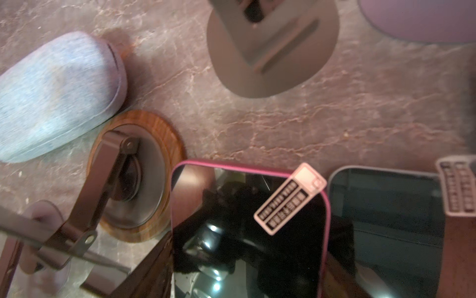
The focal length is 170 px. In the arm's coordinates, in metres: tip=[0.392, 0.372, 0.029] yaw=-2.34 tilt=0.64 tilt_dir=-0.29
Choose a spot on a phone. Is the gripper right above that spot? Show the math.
Phone: pixel (230, 260)
Where the gripper would land: (233, 240)
Gap right in the image ≈ 0.005 m
Gap up in the image ≈ -0.001 m
Image right, in the arm's axes = (cos(yaw), sin(yaw)) = (cos(-2.34), sin(-2.34)) = (-0.696, -0.718)
Image up, in the arm's axes = (-sin(yaw), cos(yaw)) = (0.718, -0.696)
Move = gap right × image right + gap up × image up = 0.005 × (-0.696, -0.718) + (-0.001) × (0.718, -0.696) = (-0.004, -0.003) m
New position = tip + move = (0.392, 0.372) + (-0.004, -0.003) = (0.388, 0.369) m
Length of the move = √((-0.004)² + (-0.003)²) = 0.005 m
Lined up (within 0.02 m)? 0.005 < 0.02, so yes
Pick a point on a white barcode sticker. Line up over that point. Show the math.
White barcode sticker: pixel (305, 183)
Where the gripper would land: (233, 240)
Gap right in the image ≈ 0.037 m
Gap up in the image ≈ 0.033 m
Image right, in the arm's axes = (cos(yaw), sin(yaw)) = (cos(-2.34), sin(-2.34)) = (-0.696, -0.718)
Image up, in the arm's axes = (-sin(yaw), cos(yaw)) = (0.718, -0.696)
Move = gap right × image right + gap up × image up = 0.037 × (-0.696, -0.718) + 0.033 × (0.718, -0.696) = (-0.002, -0.050) m
New position = tip + move = (0.392, 0.372) + (-0.002, -0.050) = (0.390, 0.322) m
Length of the move = √((-0.002)² + (-0.050)²) = 0.050 m
Lined up before moving (within 0.02 m)? 0.050 ≥ 0.02, so no
